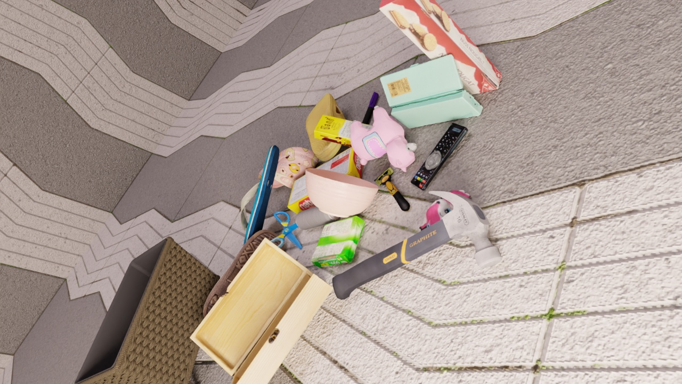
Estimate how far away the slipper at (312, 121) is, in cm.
125.0
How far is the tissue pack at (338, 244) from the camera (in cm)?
97.7
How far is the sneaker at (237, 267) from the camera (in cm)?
112.2
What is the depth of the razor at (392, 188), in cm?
96.2
